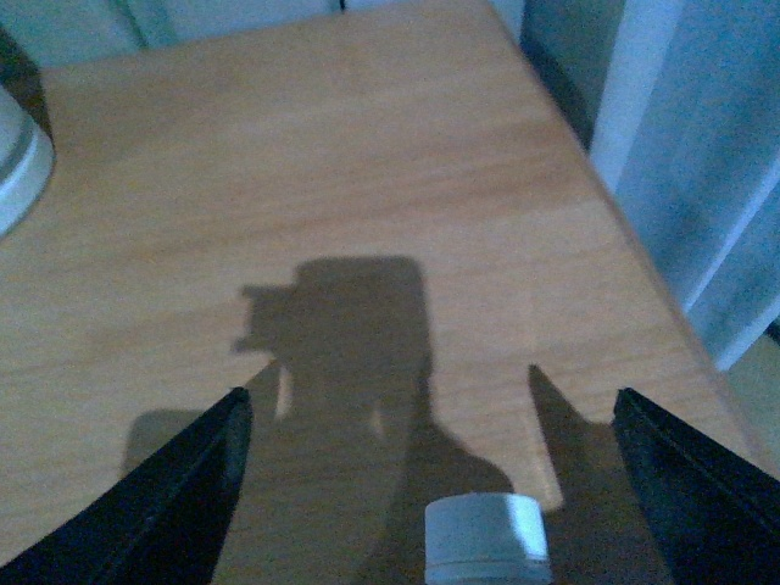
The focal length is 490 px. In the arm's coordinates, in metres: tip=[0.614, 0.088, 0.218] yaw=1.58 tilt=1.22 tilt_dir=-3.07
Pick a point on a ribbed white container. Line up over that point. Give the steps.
Ribbed white container: at (26, 146)
Going straight down, the gripper lands at: (441, 478)
Offset right in the picture ~ -0.190 m
Offset up in the picture ~ 0.156 m
Picture right, in the arm's axes = (cos(yaw), sin(yaw)) = (cos(1.58), sin(1.58)) = (-0.009, 1.000)
Picture up, in the arm's axes = (-sin(yaw), cos(yaw)) = (-1.000, -0.009)
Move = offset right * picture right + offset up * picture up = -0.190 * (-0.009, 1.000) + 0.156 * (-1.000, -0.009) = (-0.154, -0.191) m
Target = tip + move = (0.614, 0.088) + (-0.154, -0.191) = (0.460, -0.103) m
Length of the move = sqrt((-0.154)**2 + (-0.191)**2) = 0.245 m
Lined up already (within 0.02 m)? 0.245 >= 0.02, so no
